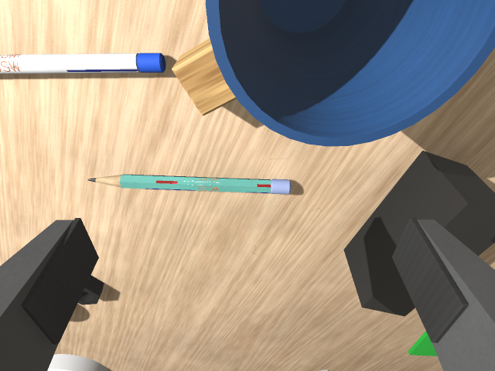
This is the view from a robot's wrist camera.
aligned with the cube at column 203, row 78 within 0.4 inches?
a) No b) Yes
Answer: a
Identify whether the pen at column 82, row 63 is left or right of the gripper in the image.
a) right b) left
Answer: b
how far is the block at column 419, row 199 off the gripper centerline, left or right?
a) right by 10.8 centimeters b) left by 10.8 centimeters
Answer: a
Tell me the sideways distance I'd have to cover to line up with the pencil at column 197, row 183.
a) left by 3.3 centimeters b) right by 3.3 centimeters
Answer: a
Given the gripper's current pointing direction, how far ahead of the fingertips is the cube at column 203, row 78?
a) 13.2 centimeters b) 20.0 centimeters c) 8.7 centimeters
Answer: c
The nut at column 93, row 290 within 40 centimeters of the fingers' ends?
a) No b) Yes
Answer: b
